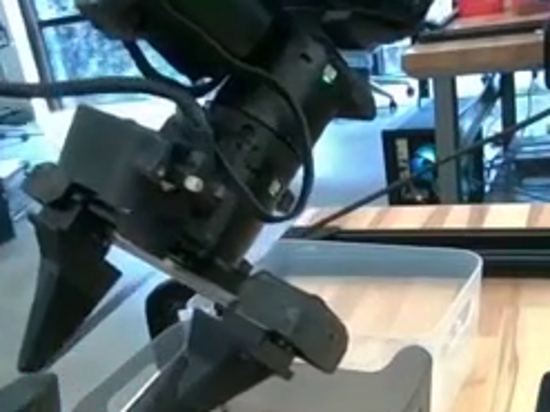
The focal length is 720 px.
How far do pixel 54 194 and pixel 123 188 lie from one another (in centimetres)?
7.7

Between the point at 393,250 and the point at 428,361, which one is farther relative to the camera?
the point at 393,250

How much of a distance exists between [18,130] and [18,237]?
85.61 inches

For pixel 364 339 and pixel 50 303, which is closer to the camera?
pixel 50 303

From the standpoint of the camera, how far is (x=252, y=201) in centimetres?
32.2

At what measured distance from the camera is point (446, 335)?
0.470 meters

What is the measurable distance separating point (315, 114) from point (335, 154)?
357.1cm

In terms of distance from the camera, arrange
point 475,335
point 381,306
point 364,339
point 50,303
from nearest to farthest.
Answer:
point 50,303
point 475,335
point 364,339
point 381,306

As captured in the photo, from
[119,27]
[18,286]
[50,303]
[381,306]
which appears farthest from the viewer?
[18,286]

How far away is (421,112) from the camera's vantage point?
259.9 cm

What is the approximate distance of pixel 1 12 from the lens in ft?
17.495

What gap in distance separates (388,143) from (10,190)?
2.647m

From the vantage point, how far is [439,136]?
195.7 centimetres

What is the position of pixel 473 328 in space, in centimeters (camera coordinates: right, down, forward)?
(14.9, 9.3, 54.4)

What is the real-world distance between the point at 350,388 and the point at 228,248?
189mm

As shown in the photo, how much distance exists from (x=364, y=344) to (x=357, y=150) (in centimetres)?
333.7

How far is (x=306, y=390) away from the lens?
1.609 ft

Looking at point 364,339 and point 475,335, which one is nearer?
point 475,335

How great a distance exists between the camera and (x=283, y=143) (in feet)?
1.104

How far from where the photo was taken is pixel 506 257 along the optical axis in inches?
26.59

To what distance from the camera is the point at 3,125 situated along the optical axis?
227.16 inches

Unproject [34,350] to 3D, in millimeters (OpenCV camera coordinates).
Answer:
(-118, 71, 344)

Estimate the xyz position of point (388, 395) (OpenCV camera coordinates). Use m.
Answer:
(0.072, 0.121, 0.454)
